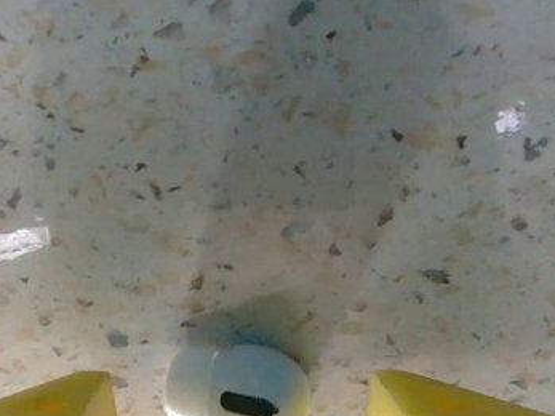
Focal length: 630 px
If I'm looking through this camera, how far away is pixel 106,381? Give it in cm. 8.8 centimeters
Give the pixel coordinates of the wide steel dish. Not in view
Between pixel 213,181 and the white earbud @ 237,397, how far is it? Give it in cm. 3.2 centimeters
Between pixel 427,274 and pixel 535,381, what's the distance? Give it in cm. 2.9 centimeters
